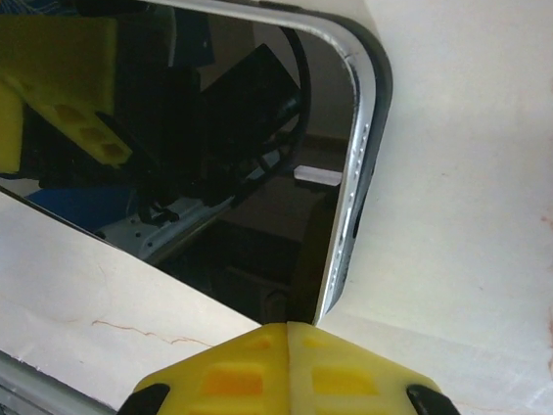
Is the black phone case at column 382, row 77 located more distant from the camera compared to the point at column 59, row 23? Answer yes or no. no
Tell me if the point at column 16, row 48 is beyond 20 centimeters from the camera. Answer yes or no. no
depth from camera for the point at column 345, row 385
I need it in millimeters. roughly 73 millimeters
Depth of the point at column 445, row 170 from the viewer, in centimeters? roughly 7.6 centimeters
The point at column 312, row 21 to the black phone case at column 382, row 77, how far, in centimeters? roughly 1.7 centimeters
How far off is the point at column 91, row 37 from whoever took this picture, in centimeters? roughly 9.6 centimeters
